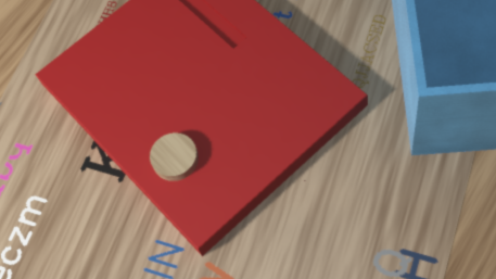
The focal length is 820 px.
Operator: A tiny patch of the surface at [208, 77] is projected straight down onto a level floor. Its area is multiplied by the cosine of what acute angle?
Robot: 0°.
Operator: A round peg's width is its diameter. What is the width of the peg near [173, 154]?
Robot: 3 centimeters.
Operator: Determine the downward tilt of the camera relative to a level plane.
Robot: 64°.
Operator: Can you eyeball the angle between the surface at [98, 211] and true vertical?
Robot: 90°.
